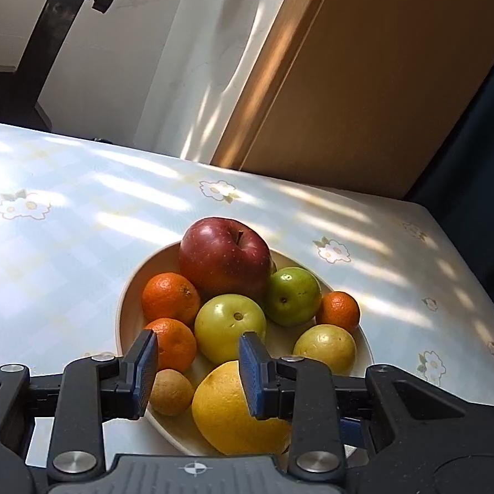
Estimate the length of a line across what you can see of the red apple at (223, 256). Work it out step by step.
Real size ≈ 6.5 cm
Opposite edges: (179, 255), (270, 259)
Size in pixels = √((270 − 179)² + (259 − 255)²) = 91 px
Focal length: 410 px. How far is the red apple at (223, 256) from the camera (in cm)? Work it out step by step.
Depth = focal length × real size / size in pixels = 410 × 6.5 / 91 = 29.3 cm
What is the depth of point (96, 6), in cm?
61.0
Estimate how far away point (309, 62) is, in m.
0.43
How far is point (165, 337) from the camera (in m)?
0.24
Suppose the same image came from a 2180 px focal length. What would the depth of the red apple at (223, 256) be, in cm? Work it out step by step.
Depth = focal length × real size / size in pixels = 2180 × 6.5 / 91 = 155.7 cm
